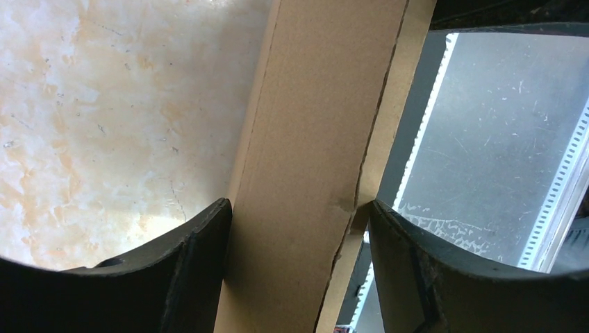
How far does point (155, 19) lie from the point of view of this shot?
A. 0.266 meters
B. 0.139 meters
A
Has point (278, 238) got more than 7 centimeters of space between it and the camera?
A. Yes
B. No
A
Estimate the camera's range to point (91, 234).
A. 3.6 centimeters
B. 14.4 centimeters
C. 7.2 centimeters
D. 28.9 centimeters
D
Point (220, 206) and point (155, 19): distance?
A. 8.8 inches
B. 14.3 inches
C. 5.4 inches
A
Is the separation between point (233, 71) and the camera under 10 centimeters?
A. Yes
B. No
B
